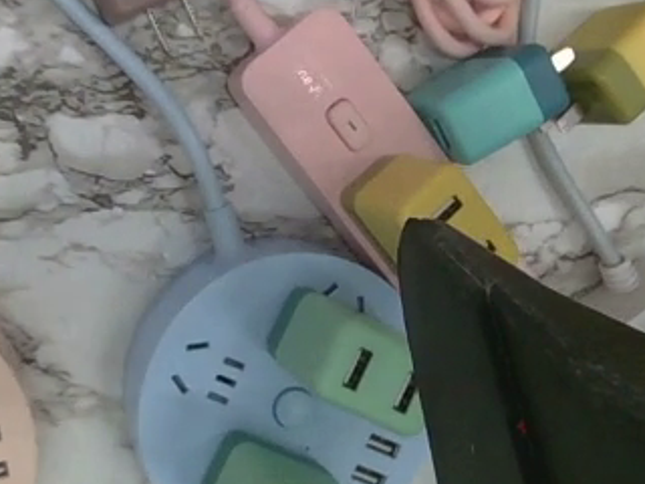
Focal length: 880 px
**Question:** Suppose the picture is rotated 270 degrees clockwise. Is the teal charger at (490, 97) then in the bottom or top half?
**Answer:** top

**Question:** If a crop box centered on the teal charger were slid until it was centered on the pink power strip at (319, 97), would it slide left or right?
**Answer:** left

